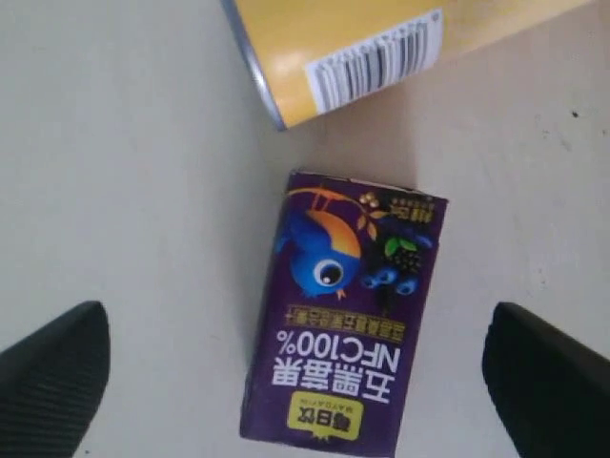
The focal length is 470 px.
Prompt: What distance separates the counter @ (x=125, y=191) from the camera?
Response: 173mm.

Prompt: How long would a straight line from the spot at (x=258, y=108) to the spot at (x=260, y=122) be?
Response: 5mm.

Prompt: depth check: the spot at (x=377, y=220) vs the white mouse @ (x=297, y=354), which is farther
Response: There isn't a white mouse in this view.

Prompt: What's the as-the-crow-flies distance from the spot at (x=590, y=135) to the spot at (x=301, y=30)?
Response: 122mm.

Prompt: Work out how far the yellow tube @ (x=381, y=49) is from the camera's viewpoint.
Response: 118mm.

